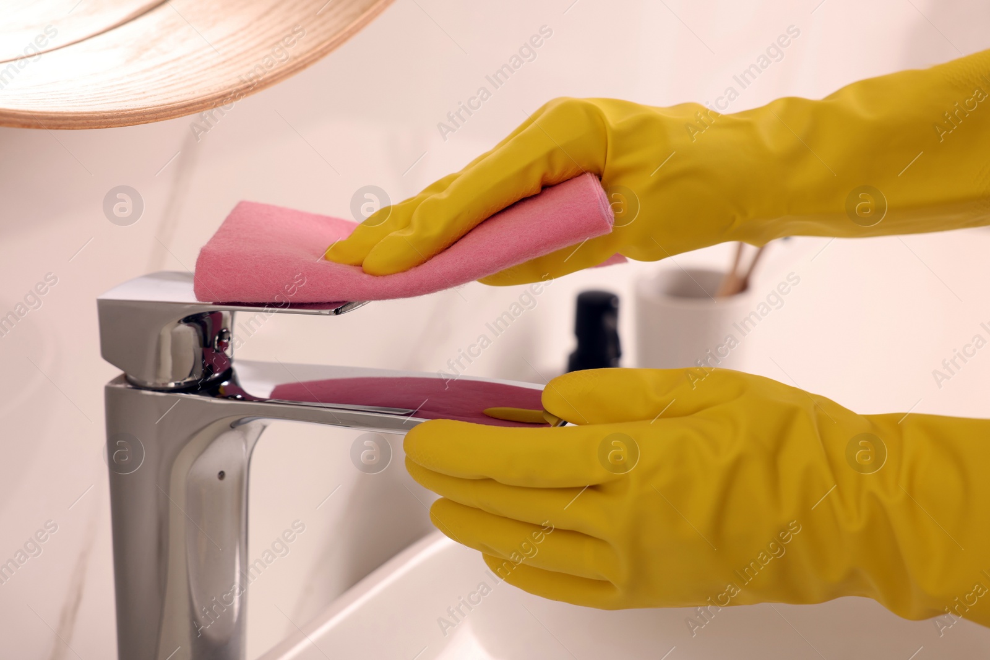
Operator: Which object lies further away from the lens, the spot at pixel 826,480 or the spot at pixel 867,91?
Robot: That would be the spot at pixel 867,91.
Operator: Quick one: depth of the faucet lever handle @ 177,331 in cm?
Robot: It's 37.8 cm away.
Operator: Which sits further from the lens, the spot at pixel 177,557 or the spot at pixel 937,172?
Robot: The spot at pixel 937,172 lies farther out.
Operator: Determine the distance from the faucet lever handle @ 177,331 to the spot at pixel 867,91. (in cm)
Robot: Roughly 36.2 cm.
